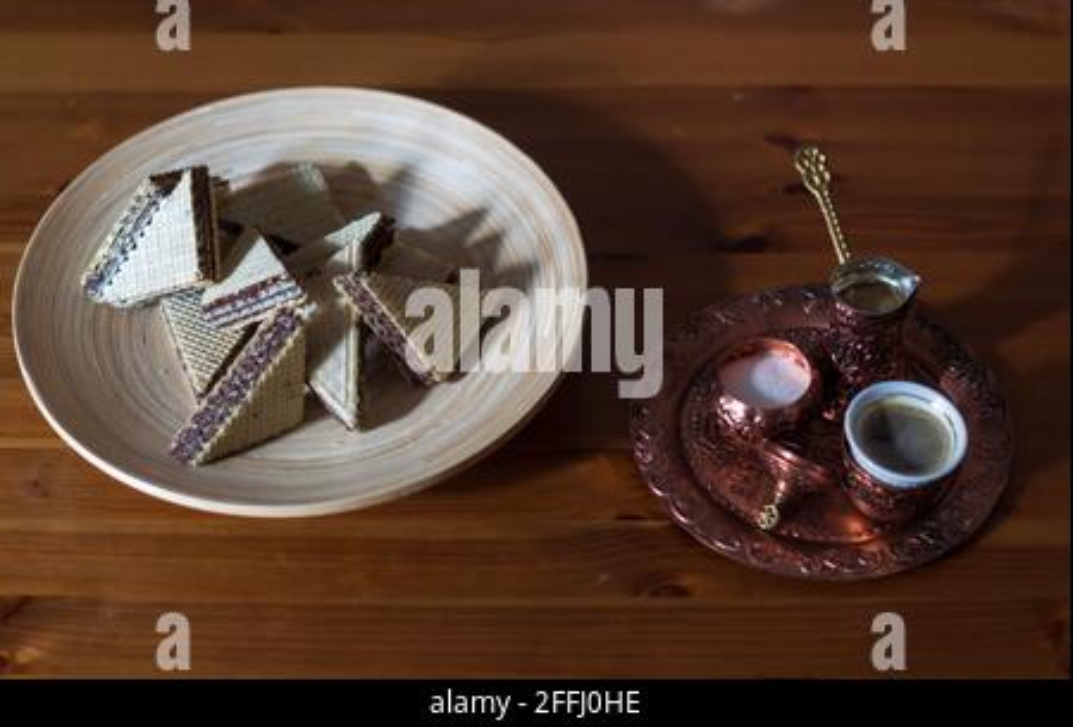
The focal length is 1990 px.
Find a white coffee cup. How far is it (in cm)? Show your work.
Position in the image: (926, 413)
Opposite edges: (845, 418), (966, 446)
Apparent size = sqrt((966 - 845)^2 + (446 - 418)^2) = 124 px
True size ≈ 6.2 cm
Distance from the camera = focal length * true size / apparent size = 1990 * 6.2 / 124 = 99.5 cm
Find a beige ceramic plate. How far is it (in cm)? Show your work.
Position in the image: (363, 175)
Opposite edges: (29, 380), (568, 218)
Apparent size = sqrt((568 - 29)^2 + (380 - 218)^2) = 563 px
True size ≈ 30.5 cm
Distance from the camera = focal length * true size / apparent size = 1990 * 30.5 / 563 = 107.8 cm
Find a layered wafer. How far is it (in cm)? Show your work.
Position in the image: (251, 394)
Opposite edges: (194, 463), (304, 320)
Apparent size = sqrt((304 - 194)^2 + (463 - 320)^2) = 180 px
True size ≈ 9.2 cm
Distance from the camera = focal length * true size / apparent size = 1990 * 9.2 / 180 = 101.7 cm
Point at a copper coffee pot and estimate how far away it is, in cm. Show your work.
Position in the image: (859, 294)
Opposite edges: (814, 146), (883, 380)
Apparent size = sqrt((883 - 814)^2 + (380 - 146)^2) = 244 px
True size ≈ 12.4 cm
Distance from the camera = focal length * true size / apparent size = 1990 * 12.4 / 244 = 101.1 cm
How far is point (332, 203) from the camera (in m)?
1.116
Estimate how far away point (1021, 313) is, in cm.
109.6
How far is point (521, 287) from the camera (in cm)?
108.2
